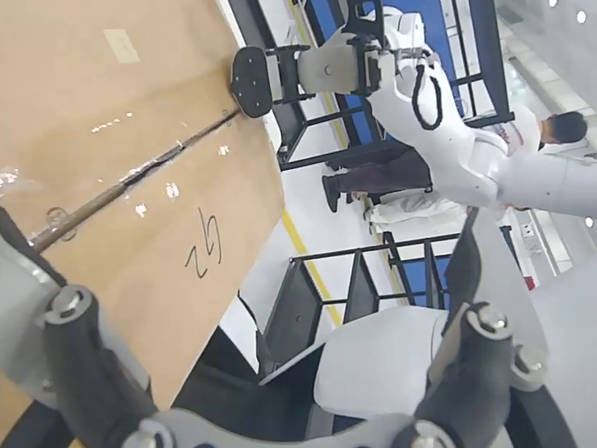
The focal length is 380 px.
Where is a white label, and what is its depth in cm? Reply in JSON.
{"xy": [116, 38], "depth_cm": 21.3}
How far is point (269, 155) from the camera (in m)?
0.38
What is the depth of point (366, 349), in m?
0.56
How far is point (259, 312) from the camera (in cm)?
172.4
